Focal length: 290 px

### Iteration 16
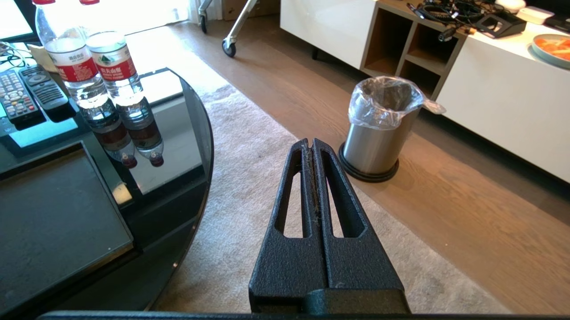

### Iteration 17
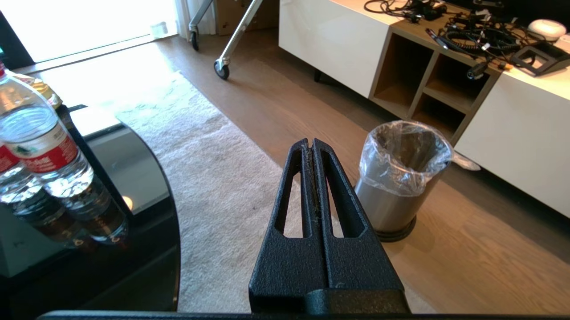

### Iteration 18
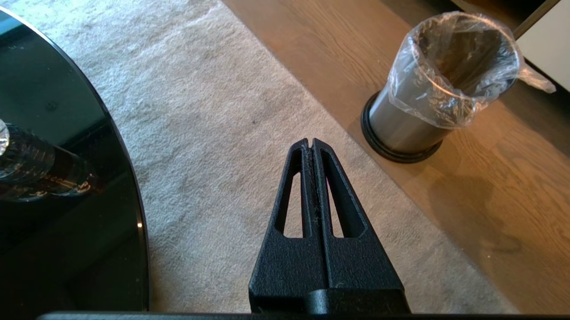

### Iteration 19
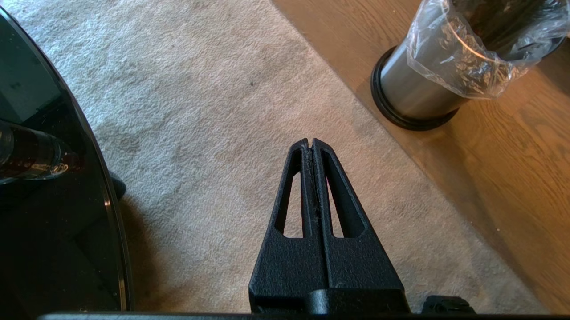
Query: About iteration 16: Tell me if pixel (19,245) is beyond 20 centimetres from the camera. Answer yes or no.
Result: yes
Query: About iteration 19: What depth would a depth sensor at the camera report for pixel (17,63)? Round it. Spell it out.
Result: twenty-eight centimetres
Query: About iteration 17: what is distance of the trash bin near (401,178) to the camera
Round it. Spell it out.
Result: sixty-seven centimetres
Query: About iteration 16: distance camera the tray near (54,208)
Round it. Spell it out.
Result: forty-two centimetres
